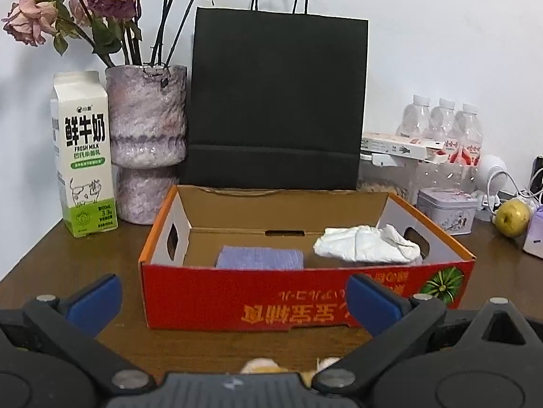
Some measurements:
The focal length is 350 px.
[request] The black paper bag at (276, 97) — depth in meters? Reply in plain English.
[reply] I'd say 0.483 meters.
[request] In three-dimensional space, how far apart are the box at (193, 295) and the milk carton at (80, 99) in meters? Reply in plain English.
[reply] Roughly 0.308 meters.
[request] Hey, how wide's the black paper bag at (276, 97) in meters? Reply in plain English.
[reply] About 0.249 meters, judging by the image.
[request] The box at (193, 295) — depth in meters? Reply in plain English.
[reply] I'd estimate 0.288 meters.
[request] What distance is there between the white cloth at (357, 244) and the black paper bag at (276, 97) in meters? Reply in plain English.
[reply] Approximately 0.240 meters.
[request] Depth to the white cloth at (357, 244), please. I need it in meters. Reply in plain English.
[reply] About 0.351 meters.
